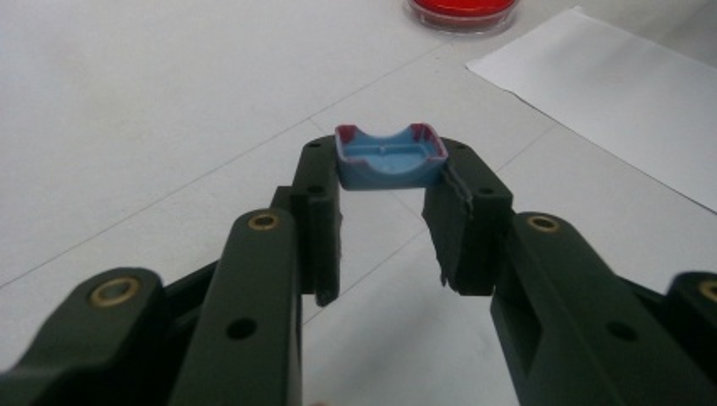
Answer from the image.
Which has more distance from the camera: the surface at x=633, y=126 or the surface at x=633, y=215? the surface at x=633, y=126
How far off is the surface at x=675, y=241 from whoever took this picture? 153 millimeters
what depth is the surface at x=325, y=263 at 87 millimeters
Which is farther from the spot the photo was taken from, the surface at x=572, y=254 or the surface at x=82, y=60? the surface at x=82, y=60
